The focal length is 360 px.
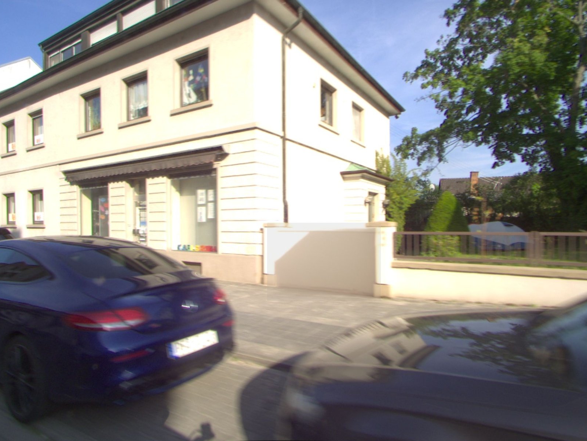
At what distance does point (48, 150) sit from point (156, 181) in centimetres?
701

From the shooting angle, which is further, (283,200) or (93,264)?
(283,200)

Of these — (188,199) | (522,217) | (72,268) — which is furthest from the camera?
(522,217)

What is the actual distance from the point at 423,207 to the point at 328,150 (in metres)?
12.9

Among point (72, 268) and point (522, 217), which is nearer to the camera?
point (72, 268)

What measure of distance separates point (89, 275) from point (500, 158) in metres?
19.7

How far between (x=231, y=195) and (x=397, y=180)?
346 inches

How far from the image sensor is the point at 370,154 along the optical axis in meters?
15.9

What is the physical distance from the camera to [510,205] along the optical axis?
81.5 ft

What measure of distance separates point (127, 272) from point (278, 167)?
22.6 feet

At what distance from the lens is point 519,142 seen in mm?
16383

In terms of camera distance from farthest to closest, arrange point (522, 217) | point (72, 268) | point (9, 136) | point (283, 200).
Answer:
point (522, 217) > point (9, 136) > point (283, 200) > point (72, 268)

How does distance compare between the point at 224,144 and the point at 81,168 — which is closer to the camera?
the point at 224,144

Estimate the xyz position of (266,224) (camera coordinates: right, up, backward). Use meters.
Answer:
(-0.65, -0.09, -8.64)

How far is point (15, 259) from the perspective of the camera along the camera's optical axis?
330cm

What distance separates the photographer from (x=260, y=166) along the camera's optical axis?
8.94m

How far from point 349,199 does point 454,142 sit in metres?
8.60

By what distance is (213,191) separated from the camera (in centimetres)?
1025

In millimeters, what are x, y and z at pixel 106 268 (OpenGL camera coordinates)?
(-1665, -412, -3144)

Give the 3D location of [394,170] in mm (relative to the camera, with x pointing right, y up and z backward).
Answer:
(4525, 2165, -16398)

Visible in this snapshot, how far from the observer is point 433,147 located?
60.2ft

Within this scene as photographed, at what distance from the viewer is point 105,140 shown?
1220cm

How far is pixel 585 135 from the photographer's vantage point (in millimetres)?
13813
